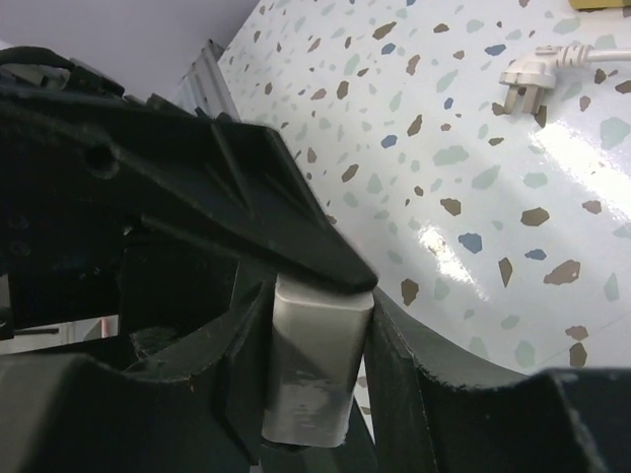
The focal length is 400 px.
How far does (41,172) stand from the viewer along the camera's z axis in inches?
4.15

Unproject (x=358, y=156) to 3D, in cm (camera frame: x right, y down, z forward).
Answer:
(3.9, -7.2, 36.5)

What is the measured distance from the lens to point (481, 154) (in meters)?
0.283

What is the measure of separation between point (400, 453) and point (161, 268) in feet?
0.395

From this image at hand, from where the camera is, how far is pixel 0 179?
10.6 centimetres

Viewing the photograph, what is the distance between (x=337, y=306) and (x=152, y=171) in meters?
0.062

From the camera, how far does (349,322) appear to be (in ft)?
0.370

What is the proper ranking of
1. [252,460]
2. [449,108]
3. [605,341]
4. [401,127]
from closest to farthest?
1. [252,460]
2. [605,341]
3. [449,108]
4. [401,127]

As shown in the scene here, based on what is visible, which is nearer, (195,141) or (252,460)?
(252,460)

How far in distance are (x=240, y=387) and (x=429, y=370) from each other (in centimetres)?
4.1

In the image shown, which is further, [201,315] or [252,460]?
[201,315]

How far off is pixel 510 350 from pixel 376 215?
0.145 metres

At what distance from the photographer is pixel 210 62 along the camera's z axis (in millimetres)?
637

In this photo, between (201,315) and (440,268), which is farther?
(440,268)

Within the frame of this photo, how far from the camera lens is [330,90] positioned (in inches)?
16.44

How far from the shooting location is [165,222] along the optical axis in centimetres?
10.9

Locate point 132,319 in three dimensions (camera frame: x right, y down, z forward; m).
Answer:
(-0.076, 0.034, 0.164)

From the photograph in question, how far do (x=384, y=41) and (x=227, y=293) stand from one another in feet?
1.020

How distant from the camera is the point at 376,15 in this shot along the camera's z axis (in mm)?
400

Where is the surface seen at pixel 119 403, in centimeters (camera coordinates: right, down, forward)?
(-2.0, 1.7, 4.1)

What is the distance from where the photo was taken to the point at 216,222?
0.107 meters

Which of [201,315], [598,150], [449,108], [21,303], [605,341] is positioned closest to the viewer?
[21,303]

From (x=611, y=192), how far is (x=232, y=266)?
0.698 feet
